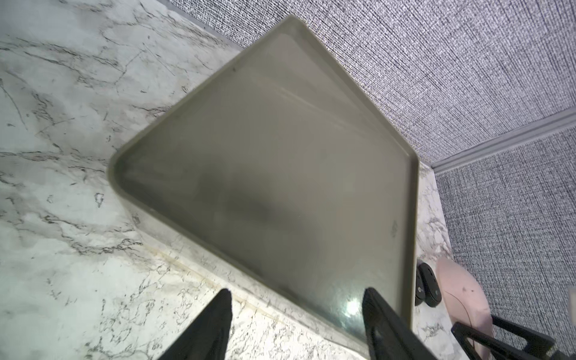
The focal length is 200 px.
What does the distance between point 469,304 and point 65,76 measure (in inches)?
21.38

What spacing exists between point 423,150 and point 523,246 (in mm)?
375

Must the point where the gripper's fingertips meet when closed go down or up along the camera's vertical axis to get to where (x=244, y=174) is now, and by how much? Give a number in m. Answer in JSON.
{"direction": "up", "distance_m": 0.054}

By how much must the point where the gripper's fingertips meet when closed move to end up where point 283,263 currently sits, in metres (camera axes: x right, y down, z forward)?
(-0.005, -0.010, 0.011)

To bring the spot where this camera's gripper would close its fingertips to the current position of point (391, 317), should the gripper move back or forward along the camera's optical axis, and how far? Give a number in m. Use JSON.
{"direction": "back", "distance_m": 0.026}

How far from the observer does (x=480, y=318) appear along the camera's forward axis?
218mm

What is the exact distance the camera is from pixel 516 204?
61.2cm

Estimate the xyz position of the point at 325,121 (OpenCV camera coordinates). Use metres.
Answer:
(0.026, -0.045, 0.159)

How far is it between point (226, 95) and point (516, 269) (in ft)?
2.833

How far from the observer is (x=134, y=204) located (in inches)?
3.46

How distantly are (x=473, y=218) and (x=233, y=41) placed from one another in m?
0.886

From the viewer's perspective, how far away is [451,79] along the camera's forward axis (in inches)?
20.11

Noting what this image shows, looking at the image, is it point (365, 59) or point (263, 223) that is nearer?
point (263, 223)

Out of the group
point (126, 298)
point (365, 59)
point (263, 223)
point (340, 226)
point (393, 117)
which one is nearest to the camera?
point (263, 223)

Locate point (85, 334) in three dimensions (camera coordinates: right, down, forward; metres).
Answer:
(-0.205, 0.142, 0.198)

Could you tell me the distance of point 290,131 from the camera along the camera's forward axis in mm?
138

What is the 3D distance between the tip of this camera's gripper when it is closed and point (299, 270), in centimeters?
1.6

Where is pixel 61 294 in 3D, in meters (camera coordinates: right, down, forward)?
(-0.228, 0.104, 0.197)

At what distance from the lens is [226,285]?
0.276 metres

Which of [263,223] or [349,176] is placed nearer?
[263,223]

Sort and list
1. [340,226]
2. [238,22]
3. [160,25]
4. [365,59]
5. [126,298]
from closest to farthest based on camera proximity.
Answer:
[340,226] < [126,298] < [160,25] < [238,22] < [365,59]

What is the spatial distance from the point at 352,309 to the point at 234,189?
96 millimetres

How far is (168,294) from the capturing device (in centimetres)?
24.2

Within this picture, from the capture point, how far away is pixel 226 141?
113 millimetres

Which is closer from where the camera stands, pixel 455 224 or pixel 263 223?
pixel 263 223

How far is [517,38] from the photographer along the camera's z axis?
42.6 centimetres

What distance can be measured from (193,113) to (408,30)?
1.662 ft
